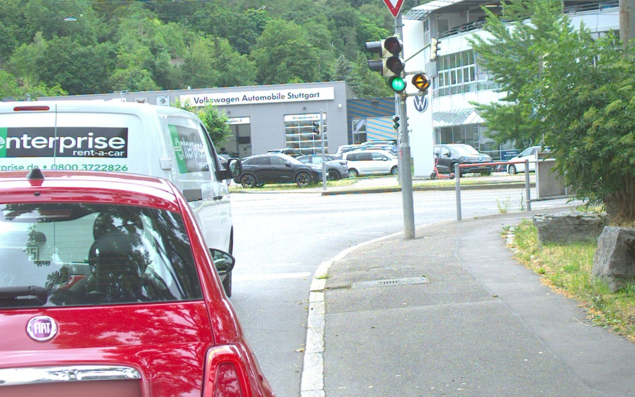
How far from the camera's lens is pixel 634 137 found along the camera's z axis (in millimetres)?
17716

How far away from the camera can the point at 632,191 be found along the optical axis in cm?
1851

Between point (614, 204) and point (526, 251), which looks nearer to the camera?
point (526, 251)

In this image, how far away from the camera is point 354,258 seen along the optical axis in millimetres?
18001

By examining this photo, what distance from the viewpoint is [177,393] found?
13.6ft

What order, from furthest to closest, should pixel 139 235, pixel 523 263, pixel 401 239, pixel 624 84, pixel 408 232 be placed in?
pixel 408 232 → pixel 401 239 → pixel 624 84 → pixel 523 263 → pixel 139 235

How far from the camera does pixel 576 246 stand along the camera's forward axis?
15.4m

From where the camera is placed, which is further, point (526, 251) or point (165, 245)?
point (526, 251)

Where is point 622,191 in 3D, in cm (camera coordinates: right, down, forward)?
(416, -9, 1823)

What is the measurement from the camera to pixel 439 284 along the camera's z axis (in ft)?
43.7

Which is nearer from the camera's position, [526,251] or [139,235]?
[139,235]

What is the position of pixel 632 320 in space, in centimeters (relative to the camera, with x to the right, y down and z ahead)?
(240, 92, 1016)

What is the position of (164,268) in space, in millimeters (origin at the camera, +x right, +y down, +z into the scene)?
(-524, 238, 4565)

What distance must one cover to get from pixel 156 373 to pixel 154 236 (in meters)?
0.44

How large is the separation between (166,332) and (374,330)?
251 inches

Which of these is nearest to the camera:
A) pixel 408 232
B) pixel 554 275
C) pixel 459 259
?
pixel 554 275

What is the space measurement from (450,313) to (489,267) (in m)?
3.41

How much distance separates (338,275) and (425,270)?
996 millimetres

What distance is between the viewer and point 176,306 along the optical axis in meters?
4.27

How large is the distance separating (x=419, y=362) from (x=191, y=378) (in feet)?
16.8

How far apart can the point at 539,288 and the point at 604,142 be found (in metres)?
5.88

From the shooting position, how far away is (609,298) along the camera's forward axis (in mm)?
11044

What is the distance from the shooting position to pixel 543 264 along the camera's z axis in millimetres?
14621
